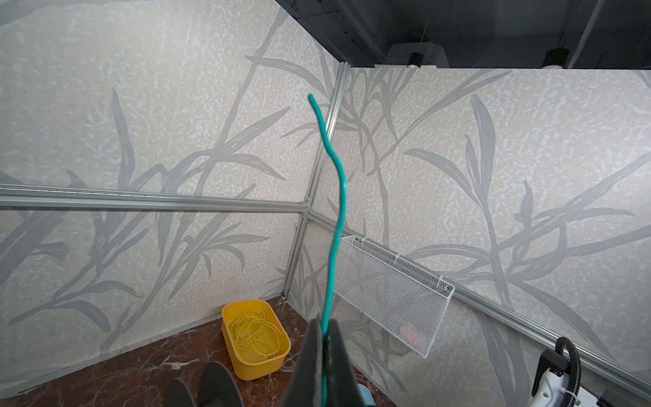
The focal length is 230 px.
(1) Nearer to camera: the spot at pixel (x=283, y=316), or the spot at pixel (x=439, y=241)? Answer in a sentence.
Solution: The spot at pixel (x=439, y=241) sits closer.
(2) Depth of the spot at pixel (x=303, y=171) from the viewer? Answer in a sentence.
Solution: The depth is 0.937 meters.
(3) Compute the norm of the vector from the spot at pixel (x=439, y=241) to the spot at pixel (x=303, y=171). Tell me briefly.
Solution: Close to 0.549 meters.
